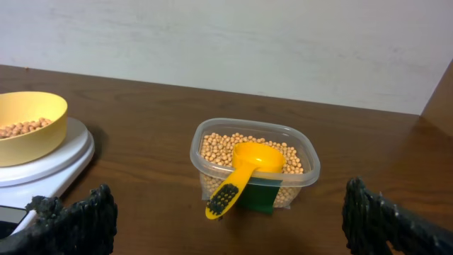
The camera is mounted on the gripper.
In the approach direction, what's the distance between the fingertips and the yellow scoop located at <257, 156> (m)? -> 0.198 metres
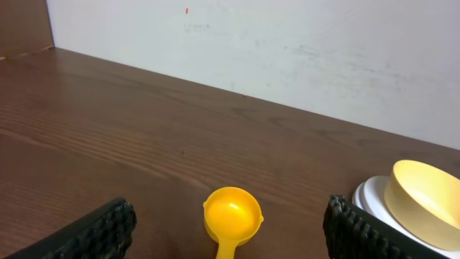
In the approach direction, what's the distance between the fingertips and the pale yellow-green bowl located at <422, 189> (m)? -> 0.185 metres
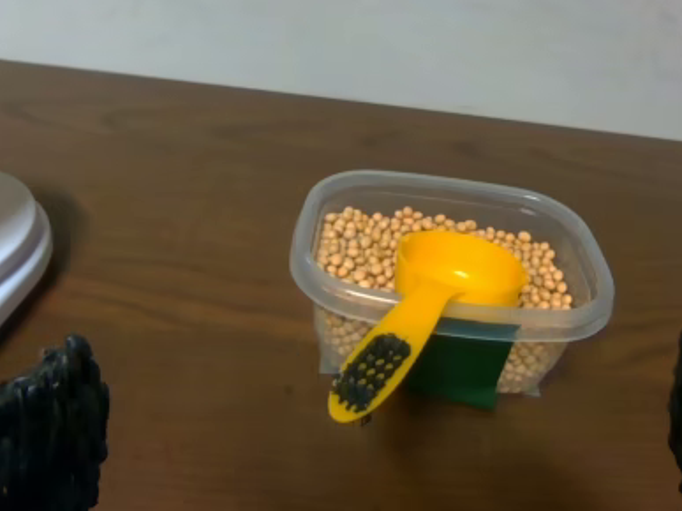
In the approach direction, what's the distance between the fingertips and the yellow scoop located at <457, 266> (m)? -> 0.195 metres
